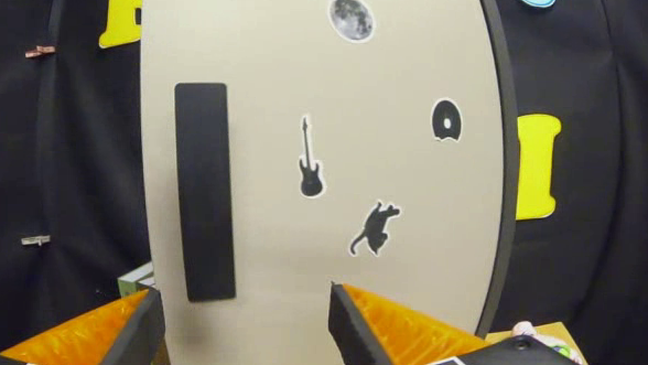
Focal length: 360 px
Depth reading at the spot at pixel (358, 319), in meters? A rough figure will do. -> 0.12 metres
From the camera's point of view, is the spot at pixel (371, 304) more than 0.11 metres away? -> yes
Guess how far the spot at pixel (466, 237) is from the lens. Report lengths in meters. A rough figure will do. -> 0.35 metres
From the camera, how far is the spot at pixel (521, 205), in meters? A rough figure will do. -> 0.87 metres
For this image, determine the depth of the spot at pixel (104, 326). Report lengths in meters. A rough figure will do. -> 0.10 metres
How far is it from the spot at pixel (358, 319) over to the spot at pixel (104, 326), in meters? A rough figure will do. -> 0.09 metres
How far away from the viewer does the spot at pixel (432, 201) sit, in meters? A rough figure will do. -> 0.32 metres
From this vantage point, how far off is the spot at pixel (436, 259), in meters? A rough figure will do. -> 0.33 metres
